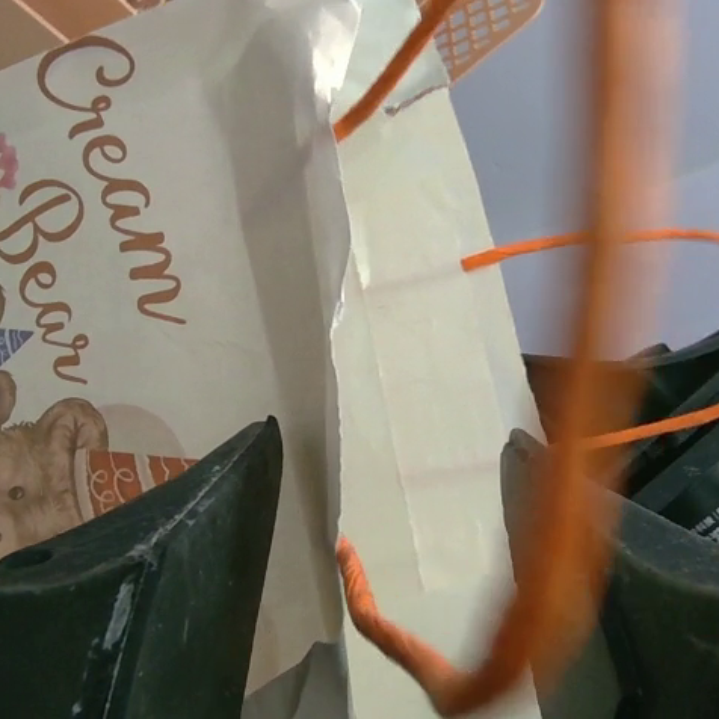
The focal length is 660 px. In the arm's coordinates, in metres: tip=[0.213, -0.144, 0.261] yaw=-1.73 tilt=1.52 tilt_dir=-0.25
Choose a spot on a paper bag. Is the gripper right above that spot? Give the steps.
Paper bag: pixel (58, 249)
Going straight down, the gripper lands at: (313, 465)
Error right in the image: about -0.049 m
Error up in the image: about 0.062 m
Image right, in the arm's axes = (cos(yaw), sin(yaw)) = (cos(-1.73), sin(-1.73)) = (-0.159, -0.987)
Image up, in the arm's axes = (-sin(yaw), cos(yaw)) = (0.987, -0.159)
Move = error right * image right + error up * image up = -0.049 * (-0.159, -0.987) + 0.062 * (0.987, -0.159) = (0.069, 0.039) m
Goal = tip + move = (0.213, -0.144) + (0.069, 0.039) = (0.282, -0.105) m
Length of the move = sqrt(0.069^2 + 0.039^2) = 0.079 m
Lined up (within 0.02 m)? 0.079 >= 0.02, so no
